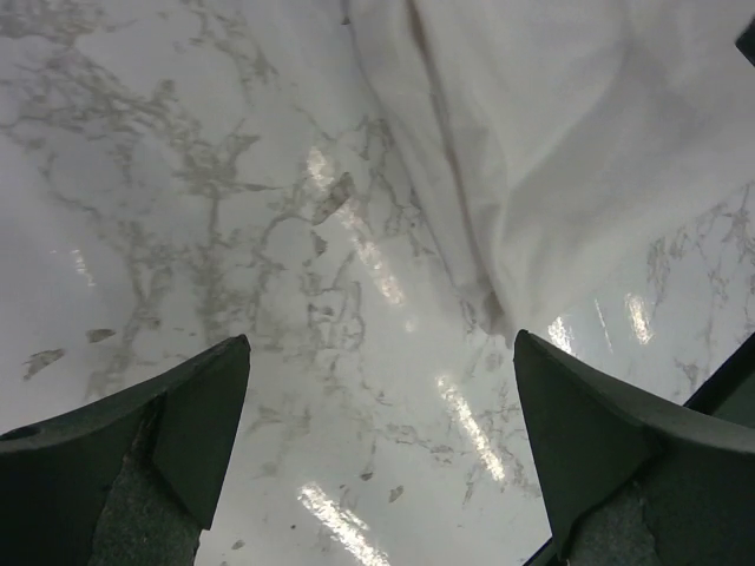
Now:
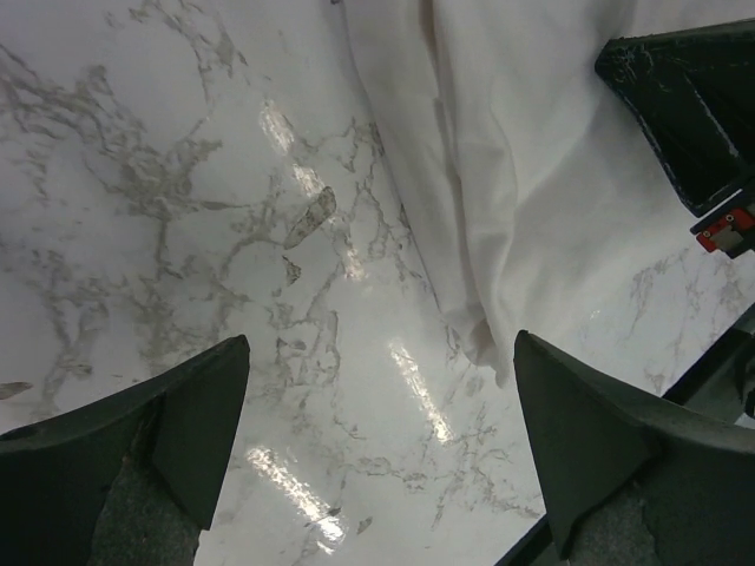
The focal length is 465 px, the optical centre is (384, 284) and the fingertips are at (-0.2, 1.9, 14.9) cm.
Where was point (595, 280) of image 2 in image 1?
[595, 247]
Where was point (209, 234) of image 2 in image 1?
[251, 211]
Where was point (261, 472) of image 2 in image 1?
[298, 429]
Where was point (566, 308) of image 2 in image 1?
[569, 274]
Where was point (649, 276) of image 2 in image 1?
[665, 261]
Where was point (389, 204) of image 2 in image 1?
[401, 188]
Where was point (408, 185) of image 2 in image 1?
[417, 170]
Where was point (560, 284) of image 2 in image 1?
[561, 252]
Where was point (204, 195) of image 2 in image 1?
[246, 178]
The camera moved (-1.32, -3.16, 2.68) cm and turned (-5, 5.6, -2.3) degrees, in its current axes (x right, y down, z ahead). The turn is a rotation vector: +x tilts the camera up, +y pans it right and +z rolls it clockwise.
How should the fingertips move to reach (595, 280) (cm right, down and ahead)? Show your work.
Match in image 1: (595, 247)
Lens distortion: small
With the camera's turn undone = (595, 247) rotated by (5, -5.6, 2.3) degrees = (546, 215)
Parallax in y = 215 - 280 = -65 px
Pixels from centre = 215 - 284 = -69 px
Depth = (focal length * move down - pixels from centre * move ahead) / parallax = (465 * (-3.16) - (-69) * 2.68) / (-65) = (-1469.4 - (-184.92)) / (-65) = -1284.48 / (-65) = 19.8 cm
Right of the camera = (x - centre x) * depth / focal length = (595 - 384) * 19.8 / 465 = 9.0 cm
Down from the camera = (y - centre y) * depth / focal length = (280 - 284) * 19.8 / 465 = -0.2 cm
From the fingertips = (right, down, depth) - fingertips = (9.0, -0.2, 19.8) - (-0.2, 1.9, 14.9) = (9.2, -2.1, 4.9) cm
Between the fingers? no
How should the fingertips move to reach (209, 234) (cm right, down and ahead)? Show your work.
Match in image 1: (251, 211)
Lens distortion: small
With the camera's turn undone = (251, 211) rotated by (5, -5.6, 2.3) degrees = (201, 159)
Parallax in y = 159 - 234 = -75 px
Pixels from centre = 159 - 284 = -125 px
Depth = (focal length * move down - pixels from centre * move ahead) / parallax = (465 * (-3.16) - (-125) * 2.68) / (-75) = (-1469.4 - (-335)) / (-75) = -1134.4 / (-75) = 15.1 cm
Right of the camera = (x - centre x) * depth / focal length = (209 - 384) * 15.1 / 465 = -5.7 cm
Down from the camera = (y - centre y) * depth / focal length = (234 - 284) * 15.1 / 465 = -1.6 cm
From the fingertips = (right, down, depth) - fingertips = (-5.7, -1.6, 15.1) - (-0.2, 1.9, 14.9) = (-5.5, -3.5, 0.2) cm
Between the fingers? no
